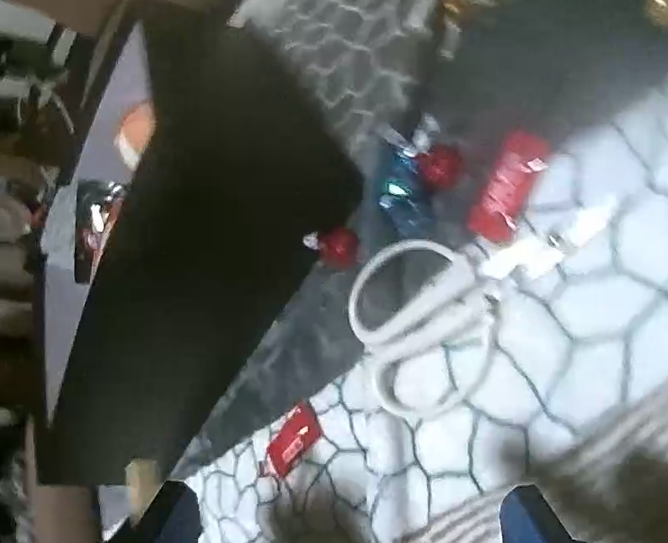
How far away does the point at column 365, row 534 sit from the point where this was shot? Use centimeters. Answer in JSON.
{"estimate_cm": 23.3}
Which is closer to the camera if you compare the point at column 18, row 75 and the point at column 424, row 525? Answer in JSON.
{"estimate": "point at column 424, row 525"}
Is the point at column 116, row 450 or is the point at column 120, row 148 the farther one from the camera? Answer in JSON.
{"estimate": "point at column 120, row 148"}
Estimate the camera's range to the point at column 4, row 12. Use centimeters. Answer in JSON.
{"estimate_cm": 139.6}
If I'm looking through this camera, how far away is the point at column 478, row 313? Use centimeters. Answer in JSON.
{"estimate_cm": 21.2}
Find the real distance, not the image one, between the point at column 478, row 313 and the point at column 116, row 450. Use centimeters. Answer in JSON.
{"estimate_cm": 30.4}
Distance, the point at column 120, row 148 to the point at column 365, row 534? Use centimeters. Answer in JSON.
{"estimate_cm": 38.7}
